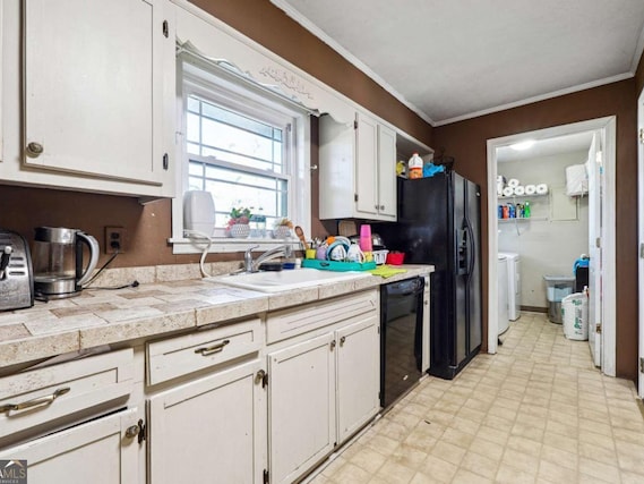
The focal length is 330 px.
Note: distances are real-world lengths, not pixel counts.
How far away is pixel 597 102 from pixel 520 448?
2844mm

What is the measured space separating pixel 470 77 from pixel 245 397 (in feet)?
9.50

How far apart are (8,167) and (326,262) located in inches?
59.7

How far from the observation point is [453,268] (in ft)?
8.70

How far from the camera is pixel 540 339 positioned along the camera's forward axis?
148 inches

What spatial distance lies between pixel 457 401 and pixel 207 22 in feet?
8.85

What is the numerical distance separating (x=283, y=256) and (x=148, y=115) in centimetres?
116

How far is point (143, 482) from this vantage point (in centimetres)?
91

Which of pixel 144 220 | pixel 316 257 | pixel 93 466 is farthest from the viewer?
pixel 316 257

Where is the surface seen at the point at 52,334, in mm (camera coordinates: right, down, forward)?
(-604, 208, 721)

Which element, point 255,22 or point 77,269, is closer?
point 77,269

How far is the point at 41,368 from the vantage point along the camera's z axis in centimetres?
72

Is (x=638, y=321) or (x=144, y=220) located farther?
(x=638, y=321)

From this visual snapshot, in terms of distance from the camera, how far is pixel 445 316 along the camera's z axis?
8.83 feet

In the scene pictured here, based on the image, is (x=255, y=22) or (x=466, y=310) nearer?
(x=255, y=22)

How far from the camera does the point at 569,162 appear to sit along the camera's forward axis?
4924mm

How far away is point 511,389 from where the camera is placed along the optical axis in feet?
8.17

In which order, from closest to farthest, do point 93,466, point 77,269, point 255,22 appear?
point 93,466, point 77,269, point 255,22

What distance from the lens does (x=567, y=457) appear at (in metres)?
1.70

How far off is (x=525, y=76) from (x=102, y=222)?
3210mm

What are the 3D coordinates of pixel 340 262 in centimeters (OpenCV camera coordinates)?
(11, 13, 204)

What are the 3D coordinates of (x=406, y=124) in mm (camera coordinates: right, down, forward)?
(833, -1157, 3217)

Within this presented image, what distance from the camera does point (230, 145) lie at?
2.04 metres
